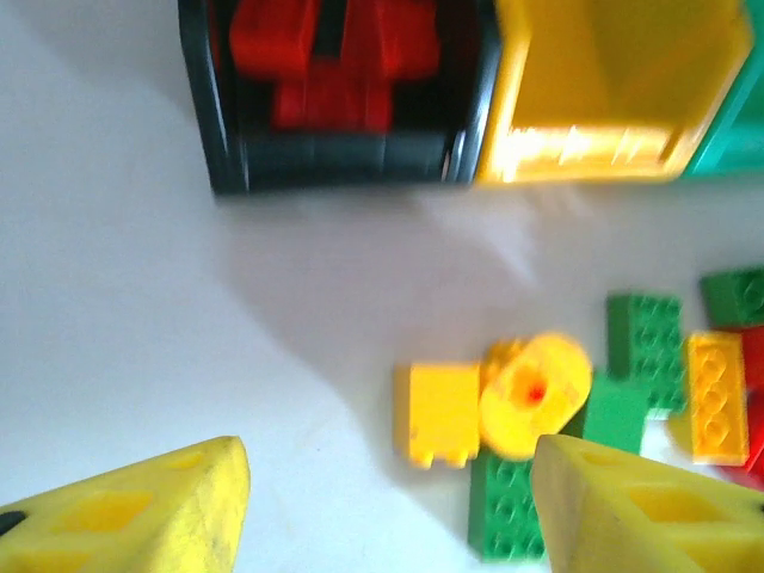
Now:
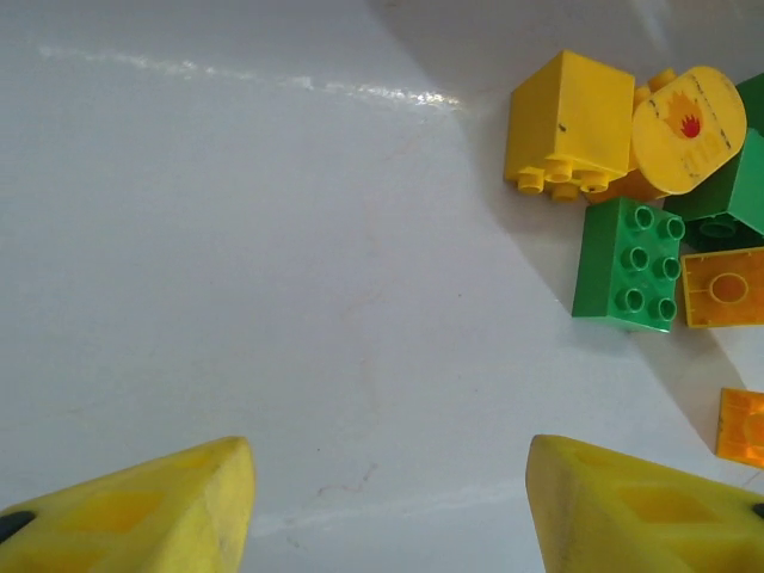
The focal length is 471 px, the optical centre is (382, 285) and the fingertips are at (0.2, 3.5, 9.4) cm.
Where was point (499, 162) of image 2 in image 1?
[388, 437]
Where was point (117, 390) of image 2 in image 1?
out of view
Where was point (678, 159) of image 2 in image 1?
[524, 426]
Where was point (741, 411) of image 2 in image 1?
out of view
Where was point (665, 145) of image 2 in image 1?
[510, 418]
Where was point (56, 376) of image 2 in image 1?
out of view
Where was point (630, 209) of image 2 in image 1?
[494, 468]
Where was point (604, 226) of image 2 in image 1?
[480, 478]
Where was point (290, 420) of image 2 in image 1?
out of view
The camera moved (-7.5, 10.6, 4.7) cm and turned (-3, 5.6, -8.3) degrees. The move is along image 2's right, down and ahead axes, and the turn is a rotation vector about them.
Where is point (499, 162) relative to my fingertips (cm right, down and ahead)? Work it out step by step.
Match in image 1: (388, 437)
Lens distortion: small
Without the rotation = (388, 437) rotated by (3, -5.6, 8.3) degrees = (322, 407)
Shift in y = 407 − 162 = 245 px
Pixels from centre = 407 − 285 = 122 px
Depth = (focal length × move down − pixels from centre × move ahead) ÷ shift = (471 × 10.6 − 122 × 4.7) ÷ 245 = (4992.6 − 573.4) ÷ 245 = 4419.2 ÷ 245 = 18.0 cm
Right of the camera = (x − centre x) × depth ÷ focal length = (499 − 382) × 18.0 ÷ 471 = 4.5 cm
Down from the camera = (y − centre y) × depth ÷ focal length = (162 − 285) × 18.0 ÷ 471 = -4.7 cm
Offset = (right, down, depth) − fingertips = (4.5, -4.7, 18.0) − (0.2, 3.5, 9.4) = (4.3, -8.2, 8.6) cm
If I closed now, would that point be between the fingertips? no
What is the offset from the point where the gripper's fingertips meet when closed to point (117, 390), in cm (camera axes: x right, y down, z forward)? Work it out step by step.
Match in image 1: out of view, so can't triangulate
Estimated depth ≈ 13.8 cm
Right of the camera = (x − centre x) × depth ÷ focal length = (117 − 382) × 13.8 ÷ 471 = -7.8 cm
Down from the camera = (y − centre y) × depth ÷ focal length = (390 − 285) × 13.8 ÷ 471 = 3.1 cm
Offset = (right, down, depth) − fingertips = (-7.8, 3.1, 13.8) − (0.2, 3.5, 9.4) = (-8.0, -0.4, 4.4) cm
If I closed now, would that point be between the fingertips? no
